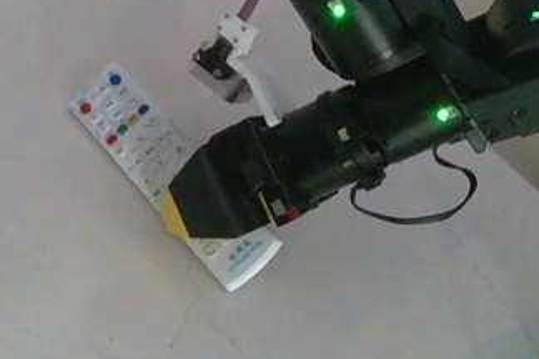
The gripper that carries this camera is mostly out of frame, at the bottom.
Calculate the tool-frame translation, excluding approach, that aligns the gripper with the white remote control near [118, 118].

0.07 m to the left and 0.15 m down

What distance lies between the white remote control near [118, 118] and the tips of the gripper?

About 0.40 m

